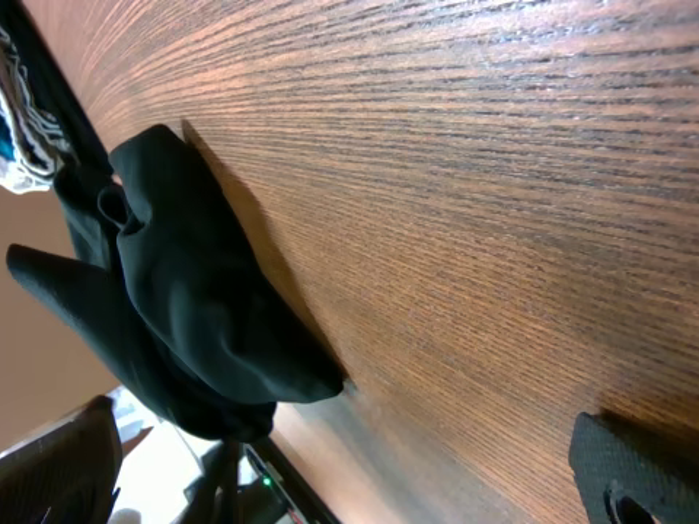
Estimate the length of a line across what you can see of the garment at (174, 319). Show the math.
Real size ≈ 18.9 cm
Endpoints: (76, 169), (251, 437)
Size in pixels = √((251 − 76)² + (437 − 169)²) = 320 px
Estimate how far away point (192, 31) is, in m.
0.16
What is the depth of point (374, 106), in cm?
10.0
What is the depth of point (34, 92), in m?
0.48
